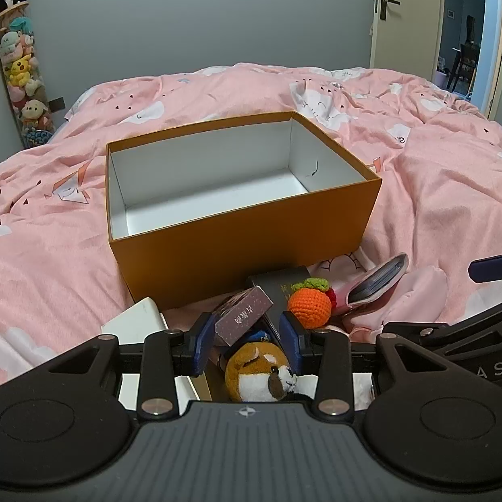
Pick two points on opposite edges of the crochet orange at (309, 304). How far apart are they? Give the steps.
Actual span ≈ 4.2 cm
Edges: (296, 290), (326, 322)
Span in the image = √((326 − 296)² + (322 − 290)²) = 44 px
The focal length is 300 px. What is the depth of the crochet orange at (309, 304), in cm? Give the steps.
Distance from the camera = focal length × actual span / span in the image = 300 × 4.2 / 44 = 28.6 cm
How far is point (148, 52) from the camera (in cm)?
151.2
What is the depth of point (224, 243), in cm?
30.4
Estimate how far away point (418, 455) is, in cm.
4.1
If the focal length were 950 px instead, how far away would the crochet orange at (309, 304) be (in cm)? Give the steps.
Distance from the camera = focal length × actual span / span in the image = 950 × 4.2 / 44 = 90.7 cm
